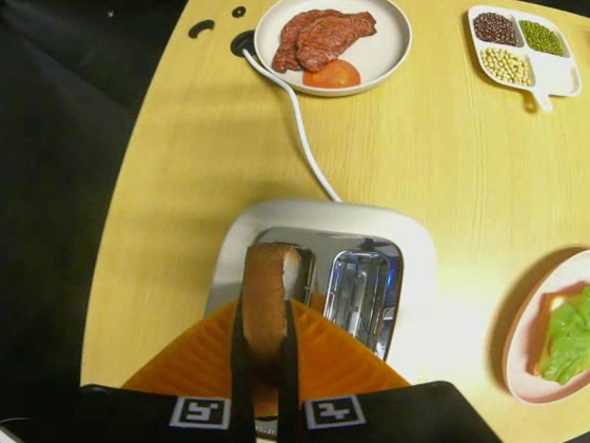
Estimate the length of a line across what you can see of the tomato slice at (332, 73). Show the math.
Physical size ≈ 6.8 cm
Opposite edges: (303, 73), (358, 73)
Size in pixels = 358 − 303 = 55 px
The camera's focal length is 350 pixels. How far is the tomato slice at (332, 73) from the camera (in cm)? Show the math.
Depth = focal length × physical size ÷ size in pixels = 350 × 6.8 ÷ 55 = 43.3 cm
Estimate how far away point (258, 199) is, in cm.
38.3
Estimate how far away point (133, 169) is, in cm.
44.6
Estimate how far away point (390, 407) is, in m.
0.061
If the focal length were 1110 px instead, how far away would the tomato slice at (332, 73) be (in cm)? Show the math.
Depth = focal length × physical size ÷ size in pixels = 1110 × 6.8 ÷ 55 = 137.2 cm
